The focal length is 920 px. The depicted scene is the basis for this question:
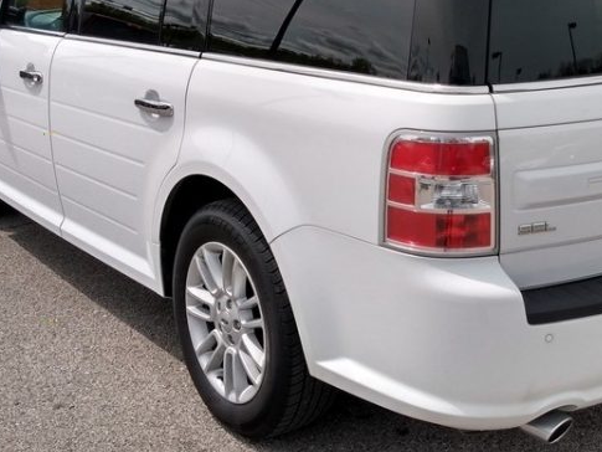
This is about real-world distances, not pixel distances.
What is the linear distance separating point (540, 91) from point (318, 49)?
2.41 feet

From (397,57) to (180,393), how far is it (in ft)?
5.85

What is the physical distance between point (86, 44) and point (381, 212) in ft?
6.71

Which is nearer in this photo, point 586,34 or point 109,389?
point 586,34

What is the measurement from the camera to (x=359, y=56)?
2.71 m

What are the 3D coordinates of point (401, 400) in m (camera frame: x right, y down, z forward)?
(0.29, 0.50, 2.68)

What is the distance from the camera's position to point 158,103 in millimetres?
3485

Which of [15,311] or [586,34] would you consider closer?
[586,34]

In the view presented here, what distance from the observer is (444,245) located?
8.23ft

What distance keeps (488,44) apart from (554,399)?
102cm

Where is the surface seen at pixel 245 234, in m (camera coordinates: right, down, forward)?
(-0.18, 0.02, 3.09)

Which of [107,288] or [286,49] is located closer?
[286,49]

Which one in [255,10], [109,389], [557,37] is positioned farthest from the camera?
[109,389]

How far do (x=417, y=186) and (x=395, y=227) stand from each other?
5.6 inches

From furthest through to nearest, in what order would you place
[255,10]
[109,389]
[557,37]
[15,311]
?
1. [15,311]
2. [109,389]
3. [255,10]
4. [557,37]

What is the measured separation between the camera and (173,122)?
3.42m

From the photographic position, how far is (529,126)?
2468 millimetres

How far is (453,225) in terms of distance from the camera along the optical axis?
2.49m

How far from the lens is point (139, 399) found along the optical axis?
371 centimetres

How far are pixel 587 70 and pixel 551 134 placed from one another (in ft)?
0.97

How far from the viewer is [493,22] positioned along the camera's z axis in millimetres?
2487

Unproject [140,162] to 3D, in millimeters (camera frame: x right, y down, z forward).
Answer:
(-619, -253, 3654)

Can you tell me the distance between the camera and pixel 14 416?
3.60m
